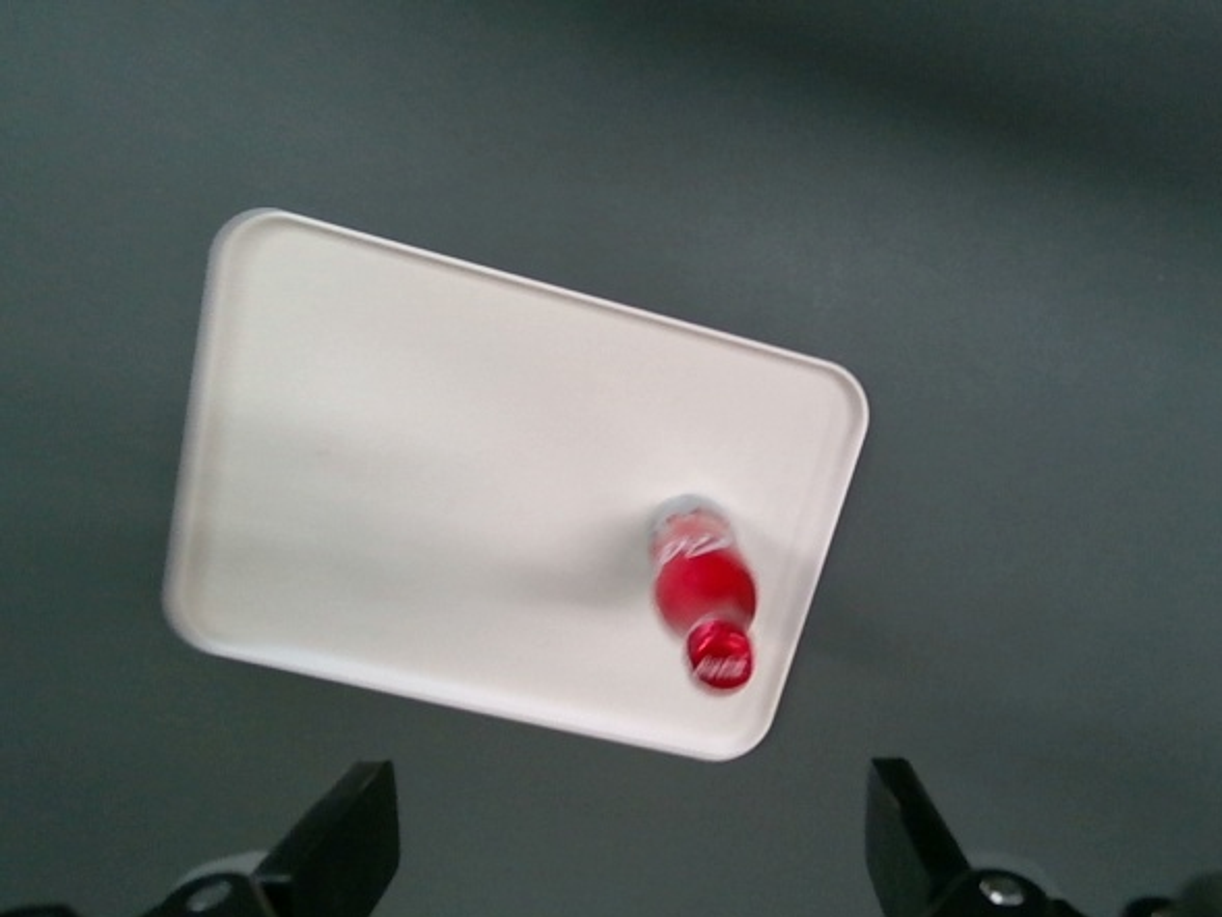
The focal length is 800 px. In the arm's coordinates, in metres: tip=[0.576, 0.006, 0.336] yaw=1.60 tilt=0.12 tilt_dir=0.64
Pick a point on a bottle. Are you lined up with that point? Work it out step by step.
Bottle: at (702, 575)
Going straight down, the gripper lands at: (620, 465)
Gap right in the picture ≈ 0.039 m
Gap up in the picture ≈ -0.039 m
Picture right, in the arm's axes = (cos(yaw), sin(yaw)) = (cos(1.60), sin(1.60)) = (-0.029, 1.000)
Picture up, in the arm's axes = (-sin(yaw), cos(yaw)) = (-1.000, -0.029)
Move = gap right * picture right + gap up * picture up = 0.039 * (-0.029, 1.000) + (-0.039) * (-1.000, -0.029) = (0.038, 0.040) m
Target = tip + move = (0.576, 0.006) + (0.038, 0.040) = (0.614, 0.046) m
Length of the move = sqrt(0.038^2 + 0.040^2) = 0.055 m
Lined up (within 0.02 m)? 0.055 >= 0.02, so no
